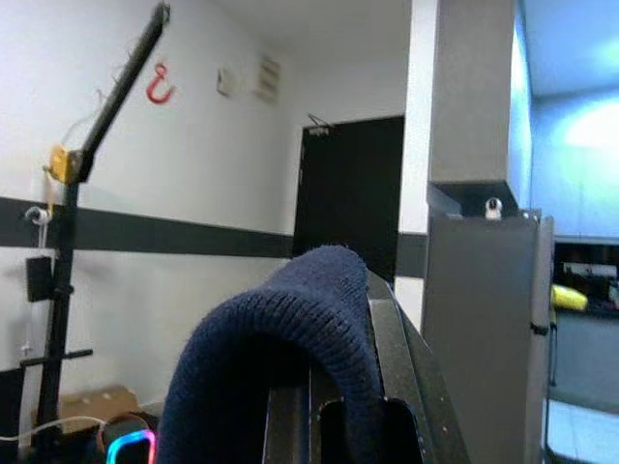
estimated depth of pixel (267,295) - 6.6 cm
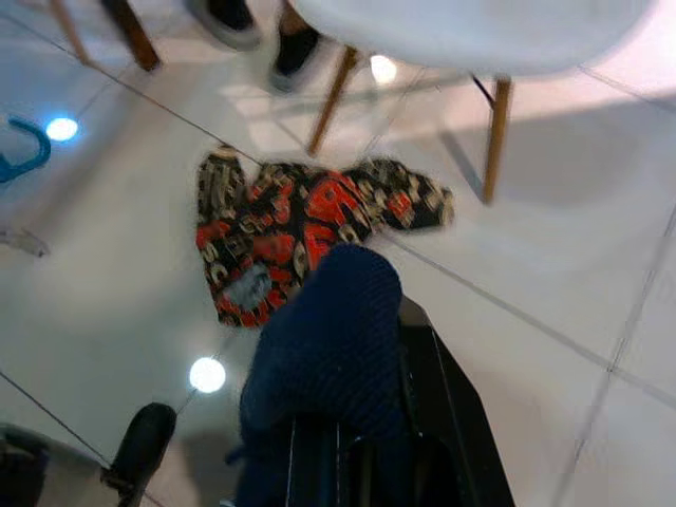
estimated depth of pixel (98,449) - 68.7 cm
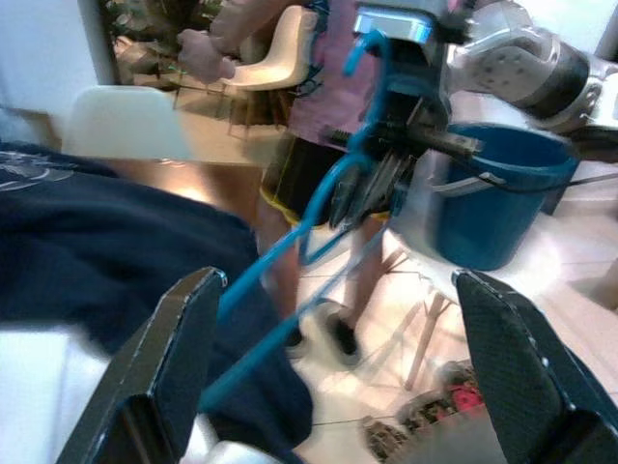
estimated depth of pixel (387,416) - 100.1 cm
